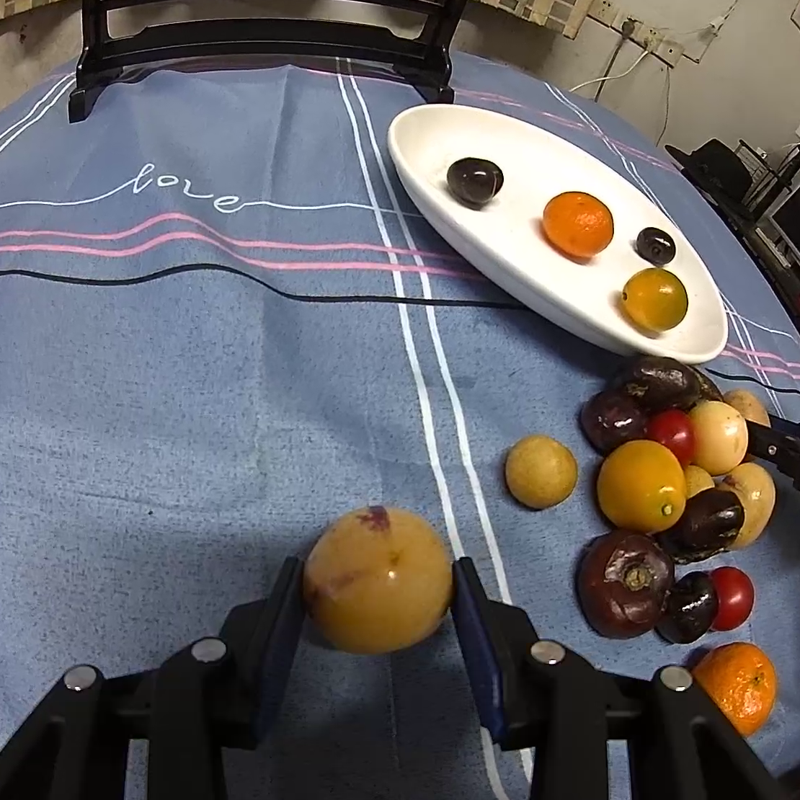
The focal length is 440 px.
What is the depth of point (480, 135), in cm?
27.1
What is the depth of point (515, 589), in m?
0.144
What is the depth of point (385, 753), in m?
0.112
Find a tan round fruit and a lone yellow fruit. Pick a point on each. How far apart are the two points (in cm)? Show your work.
Tan round fruit: at (378, 580), depth ≈ 10.2 cm
Lone yellow fruit: at (540, 472), depth ≈ 14.9 cm
Gap in the image plane ≈ 6.2 cm
Depth gap = 14.9 − 10.2 = 4.7 cm
Total distance = √(gap in the image plane² + depth gap²) = √(6.2² + 4.7²) = 7.8 cm
